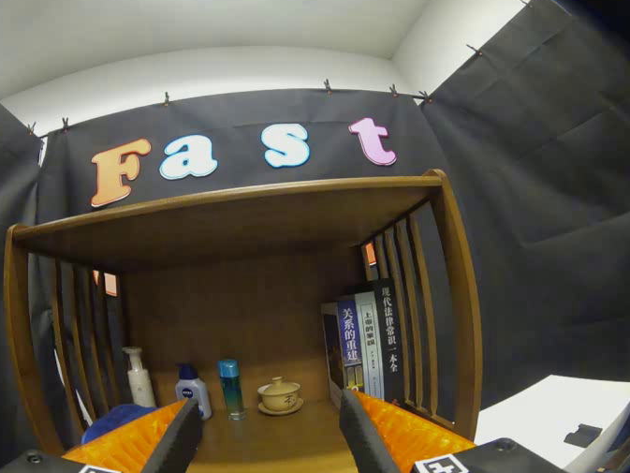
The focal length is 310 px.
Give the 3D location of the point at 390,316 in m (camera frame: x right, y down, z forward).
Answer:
(0.128, 0.145, 0.480)

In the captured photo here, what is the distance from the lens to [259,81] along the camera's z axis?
60.28 inches

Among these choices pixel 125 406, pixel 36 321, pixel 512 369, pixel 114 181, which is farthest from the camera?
pixel 114 181

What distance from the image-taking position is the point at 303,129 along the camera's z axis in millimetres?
1345

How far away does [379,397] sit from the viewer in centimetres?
43.7

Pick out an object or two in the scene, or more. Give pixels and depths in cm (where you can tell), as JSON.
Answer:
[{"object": "blue cap", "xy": [129, 419]}, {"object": "lidded tea bowl", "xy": [281, 394], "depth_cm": 48.7}, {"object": "teal bottle", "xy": [228, 387], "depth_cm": 48.7}, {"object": "white table", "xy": [552, 413]}, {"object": "white pump bottle", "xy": [139, 377], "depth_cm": 45.6}]

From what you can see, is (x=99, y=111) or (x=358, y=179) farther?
(x=99, y=111)

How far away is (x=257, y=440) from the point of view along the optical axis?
1.254ft

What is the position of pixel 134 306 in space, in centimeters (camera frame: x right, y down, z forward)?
(-39.0, 16.8, 56.6)

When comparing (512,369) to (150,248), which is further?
(512,369)

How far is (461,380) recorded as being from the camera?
29.8 centimetres

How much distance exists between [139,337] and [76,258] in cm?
26.6

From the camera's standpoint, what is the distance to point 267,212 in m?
0.374

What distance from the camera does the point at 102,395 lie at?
367 millimetres

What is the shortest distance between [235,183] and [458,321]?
41.34 inches

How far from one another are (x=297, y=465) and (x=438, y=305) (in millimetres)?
806

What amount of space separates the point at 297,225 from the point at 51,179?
1.343 metres

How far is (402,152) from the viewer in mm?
1386
